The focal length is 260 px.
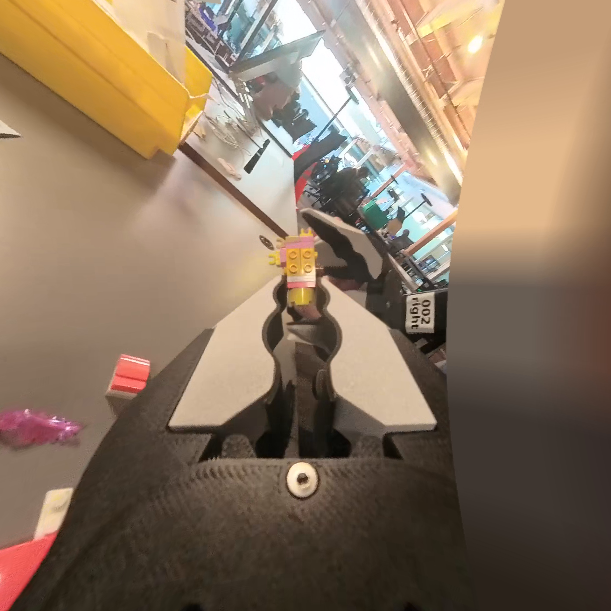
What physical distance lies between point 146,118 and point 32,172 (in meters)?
0.153

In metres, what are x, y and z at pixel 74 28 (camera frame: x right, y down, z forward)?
(-0.214, -0.258, 0.238)

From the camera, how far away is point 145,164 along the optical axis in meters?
0.321

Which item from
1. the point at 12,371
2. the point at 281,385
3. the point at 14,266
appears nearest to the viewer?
the point at 12,371

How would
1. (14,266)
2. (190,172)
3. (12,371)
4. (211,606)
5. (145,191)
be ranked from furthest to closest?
(190,172) → (145,191) → (14,266) → (12,371) → (211,606)

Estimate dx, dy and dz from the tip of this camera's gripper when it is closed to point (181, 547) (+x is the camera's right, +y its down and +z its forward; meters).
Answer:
(-0.020, 0.055, -0.110)

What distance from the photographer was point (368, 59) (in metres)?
4.784

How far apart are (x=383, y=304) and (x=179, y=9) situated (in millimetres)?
485

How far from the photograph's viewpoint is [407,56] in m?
4.455

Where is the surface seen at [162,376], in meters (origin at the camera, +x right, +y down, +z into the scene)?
(-0.043, 0.021, 0.076)

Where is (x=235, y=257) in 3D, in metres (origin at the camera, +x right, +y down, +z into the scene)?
(-0.094, -0.063, 0.341)

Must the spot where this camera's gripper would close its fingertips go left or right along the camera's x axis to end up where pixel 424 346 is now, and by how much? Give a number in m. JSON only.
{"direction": "right", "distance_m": 0.115}

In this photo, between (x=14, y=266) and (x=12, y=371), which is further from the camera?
(x=14, y=266)

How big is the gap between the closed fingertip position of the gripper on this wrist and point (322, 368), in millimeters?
199

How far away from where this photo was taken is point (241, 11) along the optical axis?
453.4 cm

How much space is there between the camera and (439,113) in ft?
16.341

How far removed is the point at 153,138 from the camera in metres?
0.310

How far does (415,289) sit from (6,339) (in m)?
3.766

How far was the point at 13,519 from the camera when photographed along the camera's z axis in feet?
0.312

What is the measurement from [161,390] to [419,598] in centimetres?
6.9

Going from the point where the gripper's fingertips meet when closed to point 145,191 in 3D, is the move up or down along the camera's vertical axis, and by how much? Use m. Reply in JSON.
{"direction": "up", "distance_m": 0.112}

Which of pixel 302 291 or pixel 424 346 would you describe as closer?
pixel 302 291

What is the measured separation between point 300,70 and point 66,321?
2127 millimetres

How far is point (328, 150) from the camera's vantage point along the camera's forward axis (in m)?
1.827

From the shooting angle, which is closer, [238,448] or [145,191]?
[238,448]

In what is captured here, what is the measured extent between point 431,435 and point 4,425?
0.161 m

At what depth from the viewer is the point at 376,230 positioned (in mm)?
4274
